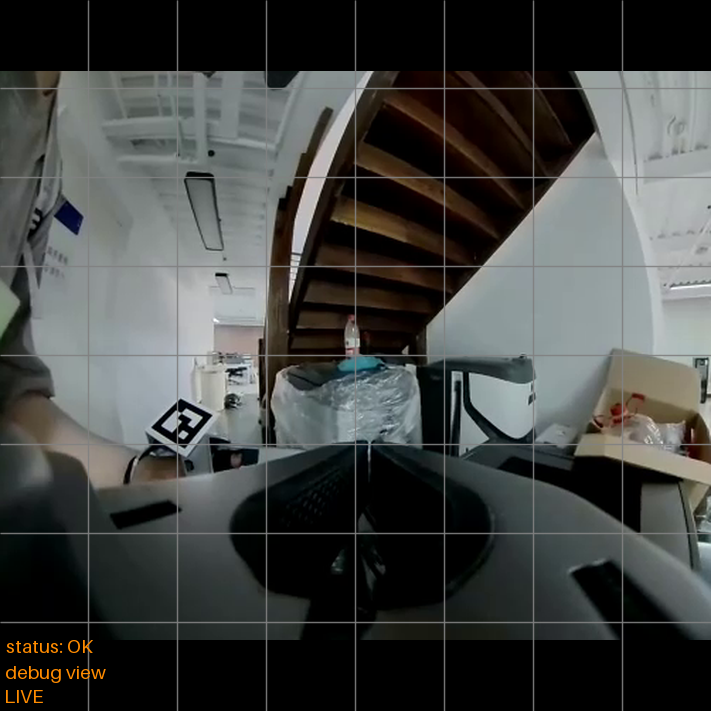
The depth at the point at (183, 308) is 2.87 m.
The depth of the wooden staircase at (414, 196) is 0.86 m.
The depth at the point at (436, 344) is 1.93 m.
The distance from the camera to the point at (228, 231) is 2.22 m.
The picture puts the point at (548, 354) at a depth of 1.05 m.
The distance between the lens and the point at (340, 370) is 0.82 m.
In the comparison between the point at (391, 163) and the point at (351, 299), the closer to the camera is the point at (391, 163).
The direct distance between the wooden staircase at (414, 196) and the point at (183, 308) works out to 3.61 m.
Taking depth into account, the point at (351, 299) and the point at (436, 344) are 0.96 m apart.
